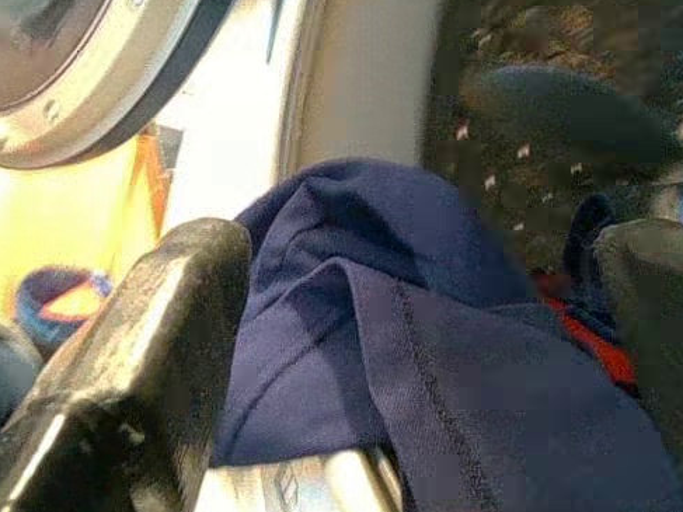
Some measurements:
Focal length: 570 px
Operator: Guess how far pixel <413, 146> is from the lens. In millimeters, please. No need to be exact.
Robot: 307
Operator: What's the distance from my viewpoint to pixel <331, 441>, in millimeters? No need to be exact.
Robot: 152
Operator: Next, the distance between pixel <331, 441> and pixel <131, 312>. In millimeters, please. No need to be exact.
Robot: 100
Operator: Taking depth into account, what's the distance between pixel <413, 146> and pixel <415, 3>, in millimeters? No need to be exact.
Robot: 72
Operator: i need the depth for pixel <415, 3>
In millimeters, please. No need to be exact.
Robot: 269
Operator: I want to know how far pixel <487, 317> is from the camera. In millimeters, please. No need to be exact.
Robot: 154
